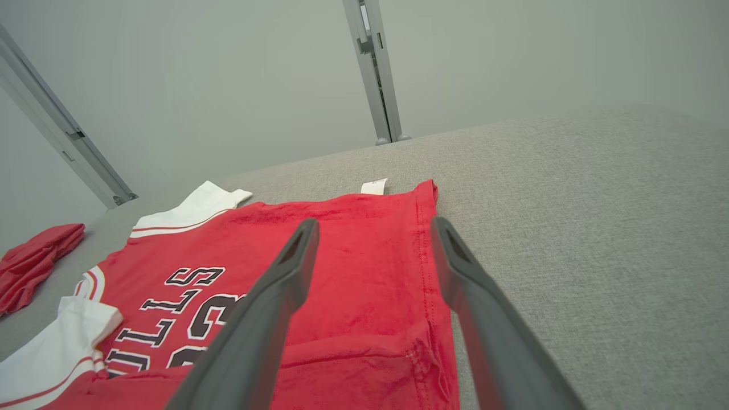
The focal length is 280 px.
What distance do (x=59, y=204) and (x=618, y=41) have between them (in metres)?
1.570

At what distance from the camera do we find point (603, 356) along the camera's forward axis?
0.158 metres

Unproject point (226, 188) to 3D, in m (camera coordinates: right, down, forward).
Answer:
(-0.239, -0.027, 0.488)

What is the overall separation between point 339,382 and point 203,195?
1.269 feet

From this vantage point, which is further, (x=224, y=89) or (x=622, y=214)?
(x=224, y=89)

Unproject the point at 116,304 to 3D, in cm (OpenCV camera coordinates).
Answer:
(-26.9, 11.0, 29.5)

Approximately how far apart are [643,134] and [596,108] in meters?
0.119

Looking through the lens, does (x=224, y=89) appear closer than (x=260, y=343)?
No

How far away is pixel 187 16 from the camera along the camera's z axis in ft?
2.289

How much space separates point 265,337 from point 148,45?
1.003 m

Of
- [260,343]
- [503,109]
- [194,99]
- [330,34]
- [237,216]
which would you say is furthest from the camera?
[194,99]

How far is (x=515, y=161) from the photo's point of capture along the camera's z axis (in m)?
0.326

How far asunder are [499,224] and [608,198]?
10.1 centimetres

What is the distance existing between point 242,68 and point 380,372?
835 millimetres

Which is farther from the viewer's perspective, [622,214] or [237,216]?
[237,216]

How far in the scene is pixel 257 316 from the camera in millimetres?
68

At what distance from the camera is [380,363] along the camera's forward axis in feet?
0.543

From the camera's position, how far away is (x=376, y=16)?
0.662 metres

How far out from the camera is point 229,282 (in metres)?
0.275

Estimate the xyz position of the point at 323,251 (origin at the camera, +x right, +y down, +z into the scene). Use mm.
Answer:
(-39, 47, 273)

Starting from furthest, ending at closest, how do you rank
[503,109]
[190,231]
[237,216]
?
[503,109] > [190,231] > [237,216]

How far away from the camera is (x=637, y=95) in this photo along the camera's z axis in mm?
692

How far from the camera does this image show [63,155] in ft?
2.727
